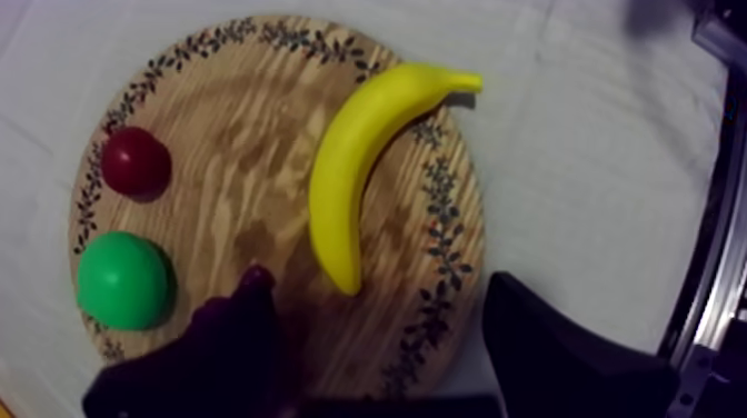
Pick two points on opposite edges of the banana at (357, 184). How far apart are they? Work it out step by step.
Real size ≈ 13.8 cm
Edge pixels: (315, 255), (431, 64)
Apparent size = √((431 - 315)² + (255 - 64)²) = 223 px
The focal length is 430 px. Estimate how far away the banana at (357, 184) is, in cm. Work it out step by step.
Distance = focal length · real size / apparent size = 430 · 13.8 / 223 = 26.6 cm
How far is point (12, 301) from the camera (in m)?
0.314
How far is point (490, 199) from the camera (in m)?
0.275
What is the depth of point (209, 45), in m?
0.315
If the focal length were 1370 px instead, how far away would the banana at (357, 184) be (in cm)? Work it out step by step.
Distance = focal length · real size / apparent size = 1370 · 13.8 / 223 = 84.8 cm
